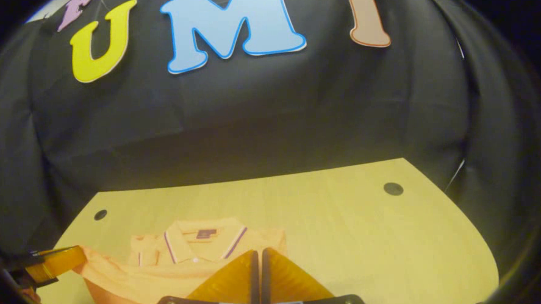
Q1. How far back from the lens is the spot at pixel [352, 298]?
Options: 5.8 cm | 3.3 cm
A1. 5.8 cm

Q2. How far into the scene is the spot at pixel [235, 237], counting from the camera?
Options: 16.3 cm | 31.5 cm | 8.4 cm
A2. 31.5 cm

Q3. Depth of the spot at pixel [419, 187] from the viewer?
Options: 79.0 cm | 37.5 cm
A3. 37.5 cm

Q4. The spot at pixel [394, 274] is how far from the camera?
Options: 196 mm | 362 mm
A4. 196 mm

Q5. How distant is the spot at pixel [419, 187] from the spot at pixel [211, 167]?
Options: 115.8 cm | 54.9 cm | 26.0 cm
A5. 54.9 cm

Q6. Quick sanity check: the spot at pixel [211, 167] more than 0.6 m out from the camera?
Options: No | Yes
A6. No

